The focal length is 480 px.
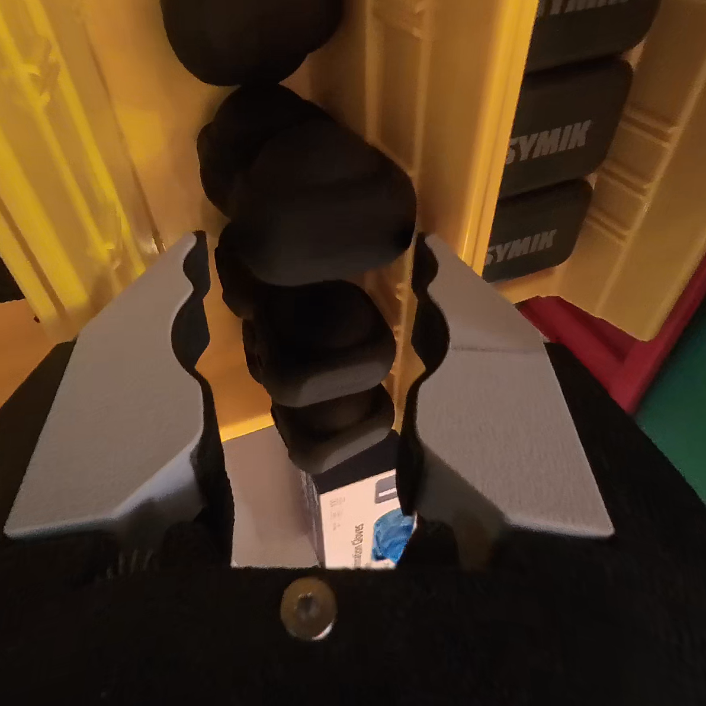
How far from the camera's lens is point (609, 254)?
0.739ft

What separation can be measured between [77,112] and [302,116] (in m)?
0.070

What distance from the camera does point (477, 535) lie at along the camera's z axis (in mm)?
73

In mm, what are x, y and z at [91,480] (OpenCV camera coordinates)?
(-37, 17, 68)

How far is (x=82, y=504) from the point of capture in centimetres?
6.5

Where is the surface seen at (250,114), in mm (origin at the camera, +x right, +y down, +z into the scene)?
(-36, -83, 150)

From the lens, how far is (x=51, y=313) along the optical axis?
3.97 inches

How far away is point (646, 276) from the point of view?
0.214 meters

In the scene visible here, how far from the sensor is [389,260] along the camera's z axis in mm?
139

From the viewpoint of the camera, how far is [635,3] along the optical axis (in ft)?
0.467

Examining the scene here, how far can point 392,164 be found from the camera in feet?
0.430

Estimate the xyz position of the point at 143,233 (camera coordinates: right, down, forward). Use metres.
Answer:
(-0.081, -0.047, 0.171)

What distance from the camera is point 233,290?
19.1 cm

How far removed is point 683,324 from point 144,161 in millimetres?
248

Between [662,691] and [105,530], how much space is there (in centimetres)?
6.3
